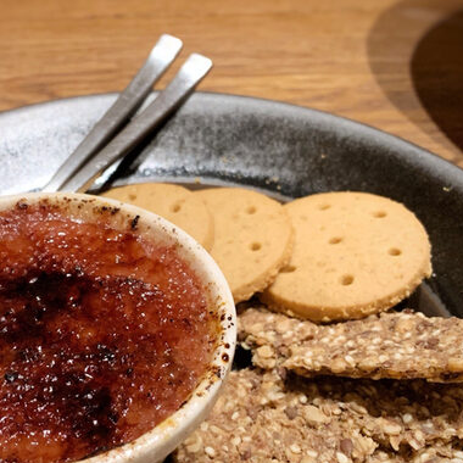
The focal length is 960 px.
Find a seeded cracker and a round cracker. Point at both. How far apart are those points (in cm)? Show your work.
Seeded cracker: at (366, 345), depth ≈ 23.2 cm
Round cracker: at (350, 257), depth ≈ 25.6 cm
Gap across the image ≈ 2.3 cm
Depth gap = 25.6 - 23.2 = 2.4 cm
Straight-line distance = sqrt(gap across the image^2 + depth gap^2) = sqrt(2.3^2 + 2.4^2) = 3.3 cm
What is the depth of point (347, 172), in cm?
28.7
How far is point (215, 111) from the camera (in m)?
0.298
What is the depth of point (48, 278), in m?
0.229
